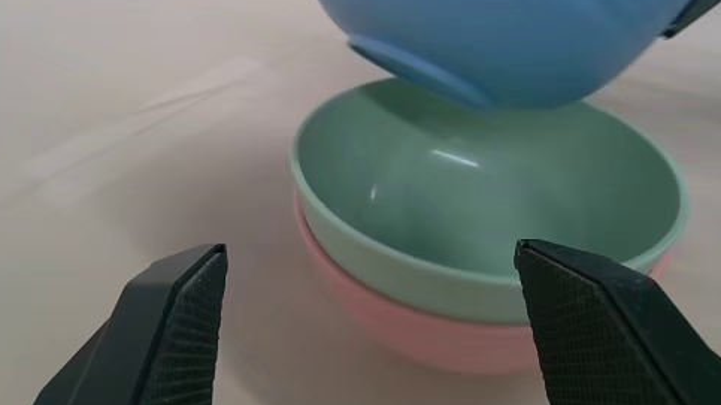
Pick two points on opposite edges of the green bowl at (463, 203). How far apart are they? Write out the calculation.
True span ≈ 12.1 cm
Opposite edges: (296, 183), (683, 231)
Apparent span = √((683 − 296)² + (231 − 183)²) = 390 px
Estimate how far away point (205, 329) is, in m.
0.085
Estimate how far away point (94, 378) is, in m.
0.064
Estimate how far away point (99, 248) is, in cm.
29.2
